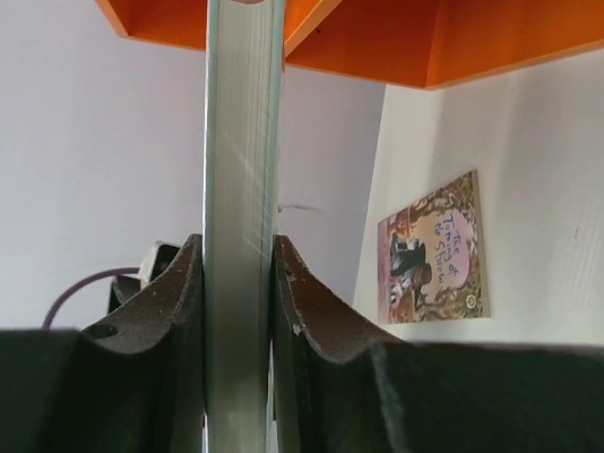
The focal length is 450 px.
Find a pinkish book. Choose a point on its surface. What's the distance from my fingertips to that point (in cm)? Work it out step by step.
Where the fingertips would meet: at (243, 245), depth ≈ 14.9 cm
Pinkish book: at (431, 274), depth ≈ 44.1 cm
Ahead = object depth - fingertip depth = 44.1 - 14.9 = 29.2 cm
Right of the fingertips ≈ 18.1 cm
Down from the fingertips ≈ 6.9 cm
Distance = √(ahead² + right² + down²) = √(29.2² + 18.1² + 6.9²) = 35.0 cm
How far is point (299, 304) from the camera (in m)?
0.089
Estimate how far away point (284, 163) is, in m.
0.698
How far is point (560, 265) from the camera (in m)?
0.296
